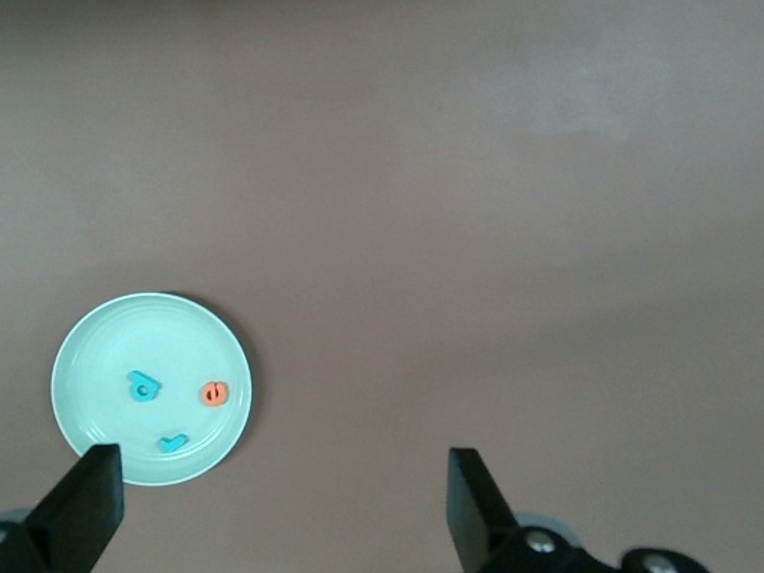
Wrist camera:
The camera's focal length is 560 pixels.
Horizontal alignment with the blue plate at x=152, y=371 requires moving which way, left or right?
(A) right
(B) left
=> B
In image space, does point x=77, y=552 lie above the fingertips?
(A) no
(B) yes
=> A
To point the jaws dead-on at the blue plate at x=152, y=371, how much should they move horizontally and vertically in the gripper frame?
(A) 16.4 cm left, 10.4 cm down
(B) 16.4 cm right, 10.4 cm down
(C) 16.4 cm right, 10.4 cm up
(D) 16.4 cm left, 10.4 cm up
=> A
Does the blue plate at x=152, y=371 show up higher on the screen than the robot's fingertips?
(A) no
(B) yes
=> B
